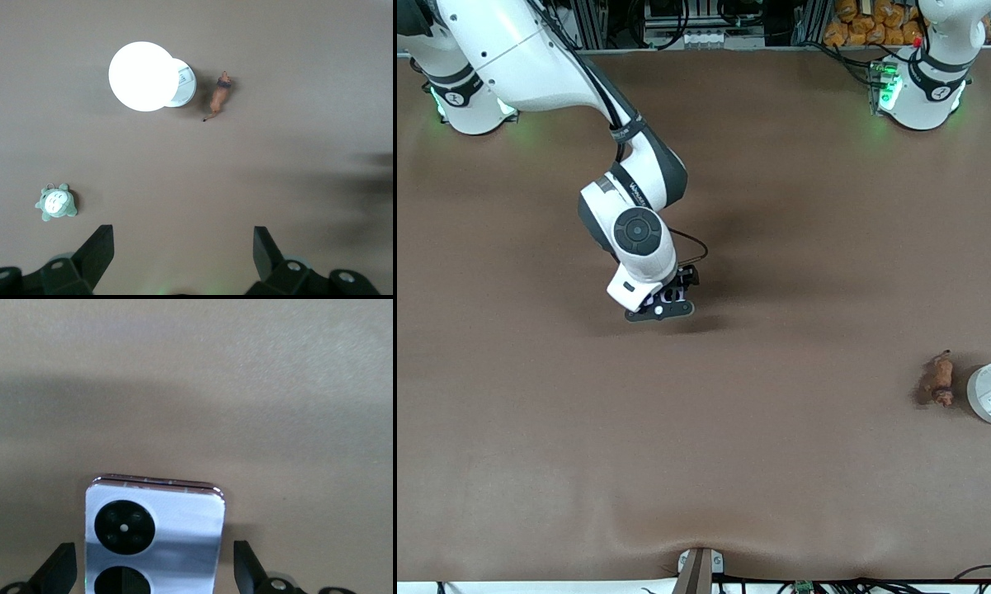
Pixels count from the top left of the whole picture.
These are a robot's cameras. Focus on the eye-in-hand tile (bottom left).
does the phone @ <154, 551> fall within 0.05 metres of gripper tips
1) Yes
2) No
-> 1)
